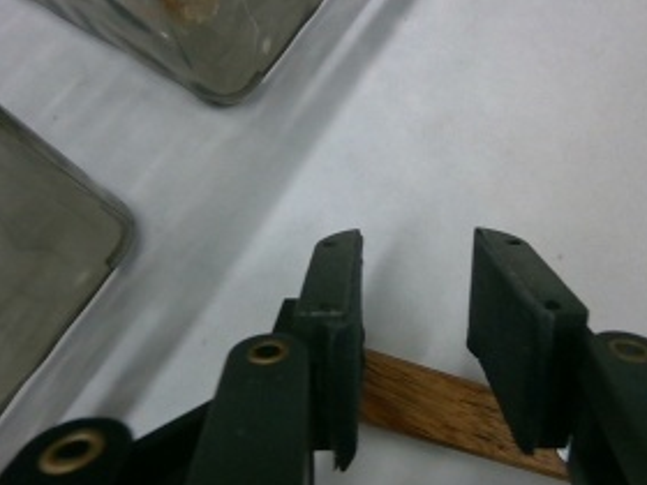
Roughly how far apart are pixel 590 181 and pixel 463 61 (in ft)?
0.163

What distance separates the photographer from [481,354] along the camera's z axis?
0.344 ft

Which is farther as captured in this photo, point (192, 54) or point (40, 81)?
point (40, 81)

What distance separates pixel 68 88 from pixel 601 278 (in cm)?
15.3

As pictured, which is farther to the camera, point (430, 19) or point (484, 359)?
point (430, 19)

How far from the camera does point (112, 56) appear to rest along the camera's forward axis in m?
0.147

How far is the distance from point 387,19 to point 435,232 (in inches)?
2.62

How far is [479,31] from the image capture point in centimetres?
14.4

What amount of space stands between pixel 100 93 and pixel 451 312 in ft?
0.369

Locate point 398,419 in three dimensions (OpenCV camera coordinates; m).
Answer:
(0.016, 0.038, 0.108)

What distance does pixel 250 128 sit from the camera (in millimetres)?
139

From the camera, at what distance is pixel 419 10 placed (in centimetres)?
14.6

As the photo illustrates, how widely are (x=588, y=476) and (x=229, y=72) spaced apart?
0.115 meters

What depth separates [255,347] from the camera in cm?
7.0

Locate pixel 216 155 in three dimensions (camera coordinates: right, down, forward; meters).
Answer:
(-0.028, -0.023, 0.138)

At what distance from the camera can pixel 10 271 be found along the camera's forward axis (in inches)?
3.90

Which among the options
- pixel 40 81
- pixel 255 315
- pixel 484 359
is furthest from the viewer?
pixel 40 81

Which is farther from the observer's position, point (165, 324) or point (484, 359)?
point (165, 324)

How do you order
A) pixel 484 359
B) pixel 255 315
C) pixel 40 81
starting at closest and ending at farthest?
pixel 484 359 < pixel 255 315 < pixel 40 81

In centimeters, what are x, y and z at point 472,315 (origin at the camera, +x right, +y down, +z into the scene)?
(3.4, 1.6, 11.0)

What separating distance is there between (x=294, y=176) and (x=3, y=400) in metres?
0.084

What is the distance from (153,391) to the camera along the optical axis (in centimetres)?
12.3

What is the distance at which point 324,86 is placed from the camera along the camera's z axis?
0.141 metres
